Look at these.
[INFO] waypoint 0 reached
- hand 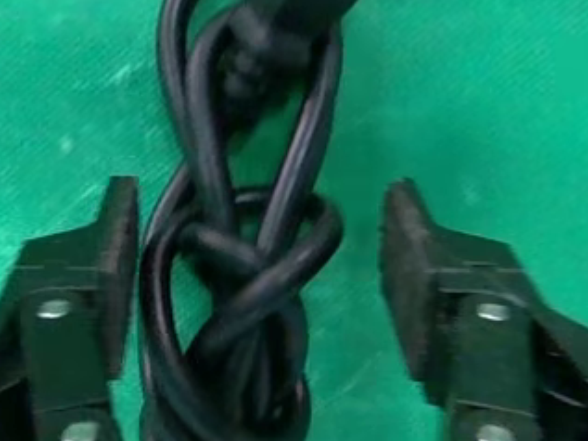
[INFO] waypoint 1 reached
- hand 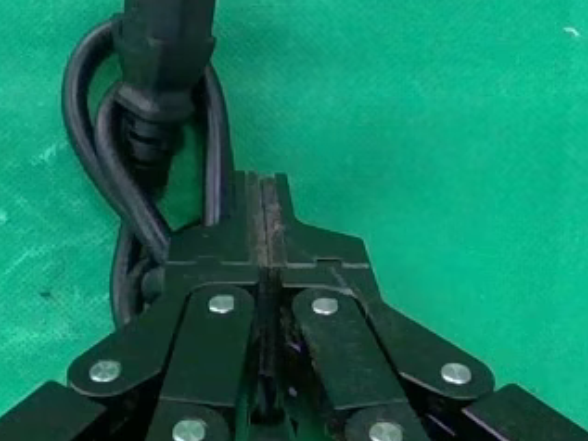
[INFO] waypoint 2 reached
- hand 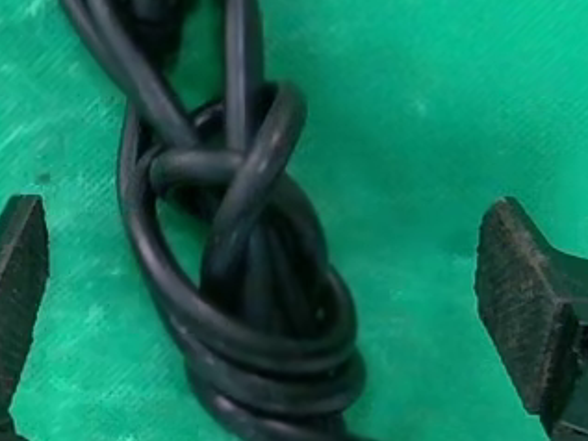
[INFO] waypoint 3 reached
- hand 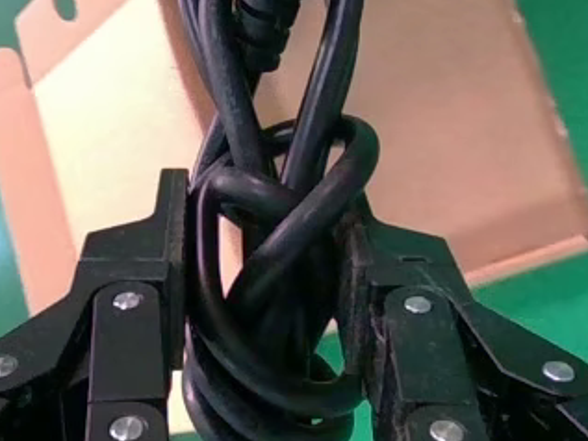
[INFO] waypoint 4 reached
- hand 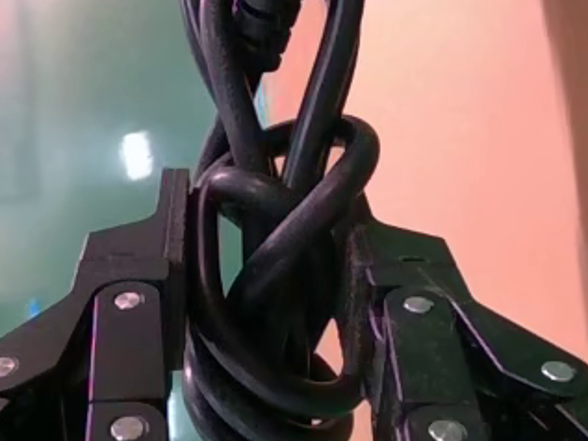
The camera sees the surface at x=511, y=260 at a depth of 13.9 inches.
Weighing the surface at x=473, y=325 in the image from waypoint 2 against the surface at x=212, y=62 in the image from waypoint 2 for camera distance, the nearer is the surface at x=212, y=62 in the image from waypoint 2.
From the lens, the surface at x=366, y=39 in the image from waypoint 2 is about 7.0 inches away.
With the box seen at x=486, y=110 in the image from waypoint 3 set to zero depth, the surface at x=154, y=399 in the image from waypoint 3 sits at -13.6 inches.
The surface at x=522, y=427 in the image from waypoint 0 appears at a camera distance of 4.0 inches.
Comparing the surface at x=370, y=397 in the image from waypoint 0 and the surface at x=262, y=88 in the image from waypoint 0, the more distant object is the surface at x=370, y=397 in the image from waypoint 0.
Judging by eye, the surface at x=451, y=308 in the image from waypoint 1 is 8.8 inches from the camera.
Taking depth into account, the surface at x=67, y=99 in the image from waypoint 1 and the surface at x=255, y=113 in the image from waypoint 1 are 1.9 inches apart.
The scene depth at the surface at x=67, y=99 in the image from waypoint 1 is 7.6 inches.
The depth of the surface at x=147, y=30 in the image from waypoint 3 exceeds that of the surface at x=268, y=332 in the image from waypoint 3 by 13.9 inches.
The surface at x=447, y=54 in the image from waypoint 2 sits 7.1 inches from the camera.
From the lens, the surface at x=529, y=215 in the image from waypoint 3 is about 17.3 inches away.
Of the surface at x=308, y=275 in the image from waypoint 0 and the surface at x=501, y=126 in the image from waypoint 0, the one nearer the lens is the surface at x=308, y=275 in the image from waypoint 0.
